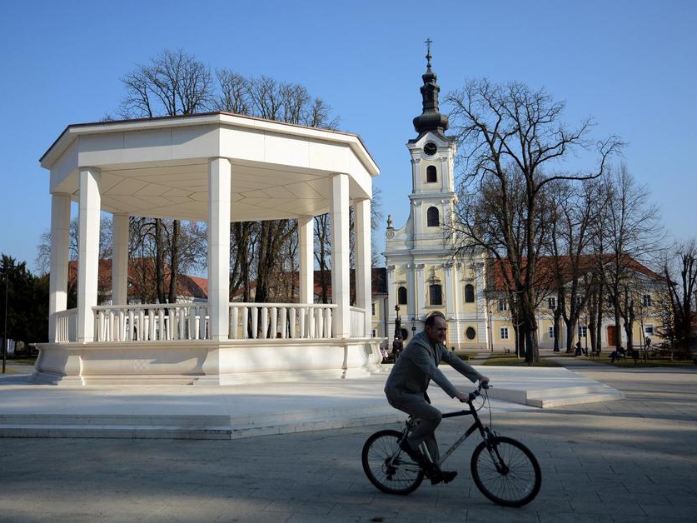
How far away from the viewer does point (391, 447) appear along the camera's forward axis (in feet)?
20.1

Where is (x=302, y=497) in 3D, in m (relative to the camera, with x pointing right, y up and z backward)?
(-0.43, -2.21, -5.95)

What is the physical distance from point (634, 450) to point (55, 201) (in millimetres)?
16468

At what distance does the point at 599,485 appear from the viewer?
255 inches

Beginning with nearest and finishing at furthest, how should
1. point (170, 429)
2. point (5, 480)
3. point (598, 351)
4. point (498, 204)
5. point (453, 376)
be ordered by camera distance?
1. point (5, 480)
2. point (170, 429)
3. point (453, 376)
4. point (498, 204)
5. point (598, 351)

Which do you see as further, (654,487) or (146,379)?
(146,379)

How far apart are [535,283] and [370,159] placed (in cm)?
1952

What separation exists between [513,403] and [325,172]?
7.77 m

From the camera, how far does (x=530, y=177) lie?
32484mm

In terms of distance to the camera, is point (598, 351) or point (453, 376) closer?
point (453, 376)

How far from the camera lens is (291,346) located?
53.4 feet

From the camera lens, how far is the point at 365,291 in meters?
19.3

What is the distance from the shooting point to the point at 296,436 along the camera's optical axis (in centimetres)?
973

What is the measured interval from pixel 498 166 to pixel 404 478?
29.0 m

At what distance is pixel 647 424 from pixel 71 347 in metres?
12.9

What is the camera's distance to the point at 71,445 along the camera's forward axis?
9.20 m

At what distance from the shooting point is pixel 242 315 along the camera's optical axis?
628 inches

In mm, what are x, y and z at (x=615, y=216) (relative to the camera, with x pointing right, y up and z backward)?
(18198, 3095, -43801)

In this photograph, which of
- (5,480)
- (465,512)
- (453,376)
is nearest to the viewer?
(465,512)

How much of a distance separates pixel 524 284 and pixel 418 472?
99.8 feet

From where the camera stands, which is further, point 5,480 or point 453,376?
point 453,376

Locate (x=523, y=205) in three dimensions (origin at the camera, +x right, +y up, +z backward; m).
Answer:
(9.69, 3.12, -35.53)

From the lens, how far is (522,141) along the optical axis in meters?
33.2
